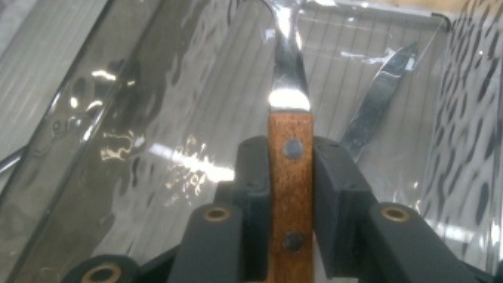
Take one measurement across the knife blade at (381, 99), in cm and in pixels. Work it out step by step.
Physical size ~ 1.5 cm
Edges: (369, 92), (389, 104)
Apparent size = sqrt((389 - 369)**2 + (104 - 92)**2) = 23 px
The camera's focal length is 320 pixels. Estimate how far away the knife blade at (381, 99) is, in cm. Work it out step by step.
Distance = focal length * physical size / apparent size = 320 * 1.5 / 23 = 20.9 cm
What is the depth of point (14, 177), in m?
0.129
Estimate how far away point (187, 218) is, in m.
0.188
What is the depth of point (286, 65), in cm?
9.5
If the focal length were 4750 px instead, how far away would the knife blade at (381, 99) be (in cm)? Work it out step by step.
Distance = focal length * physical size / apparent size = 4750 * 1.5 / 23 = 309.8 cm
